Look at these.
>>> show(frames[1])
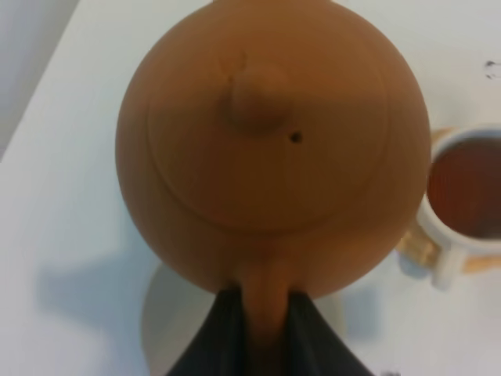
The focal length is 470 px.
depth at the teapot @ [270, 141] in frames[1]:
10.9cm.
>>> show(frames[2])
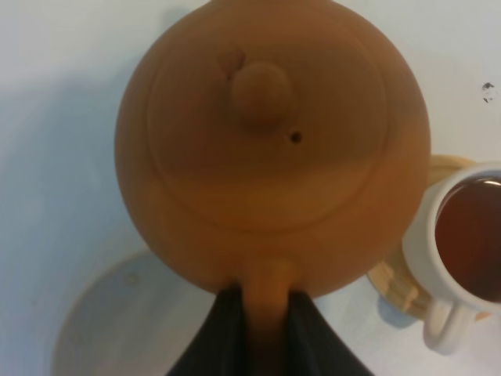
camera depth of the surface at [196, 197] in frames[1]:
11.0cm.
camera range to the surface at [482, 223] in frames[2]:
18.3cm.
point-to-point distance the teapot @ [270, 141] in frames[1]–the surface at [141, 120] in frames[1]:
3.3cm.
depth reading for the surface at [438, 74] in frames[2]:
22.0cm.
